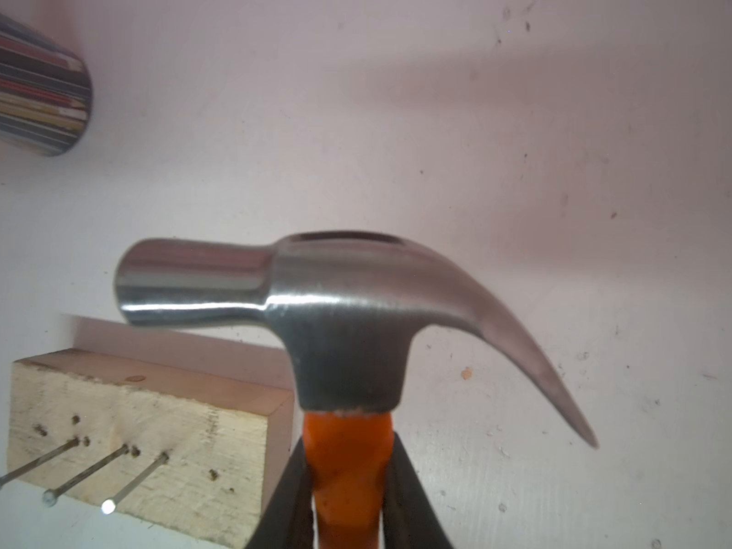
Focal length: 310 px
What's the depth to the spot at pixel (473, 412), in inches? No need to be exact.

8 in

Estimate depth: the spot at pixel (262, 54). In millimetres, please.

214 mm

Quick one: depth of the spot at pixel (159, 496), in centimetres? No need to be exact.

19 cm

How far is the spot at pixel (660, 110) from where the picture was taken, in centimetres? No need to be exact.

18 cm

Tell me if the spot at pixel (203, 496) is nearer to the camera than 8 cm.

no

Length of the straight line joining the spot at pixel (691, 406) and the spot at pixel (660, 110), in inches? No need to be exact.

6 in

